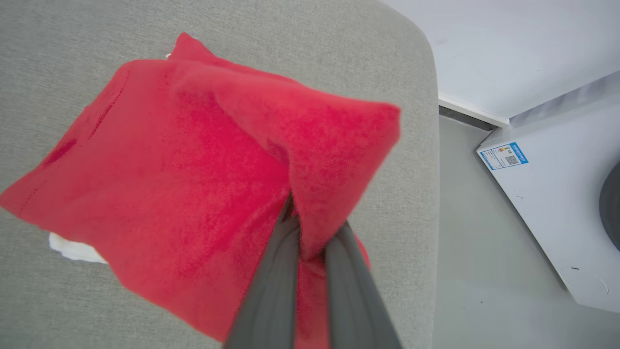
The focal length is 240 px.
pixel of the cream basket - not visible
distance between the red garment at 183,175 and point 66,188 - 7.8 centimetres
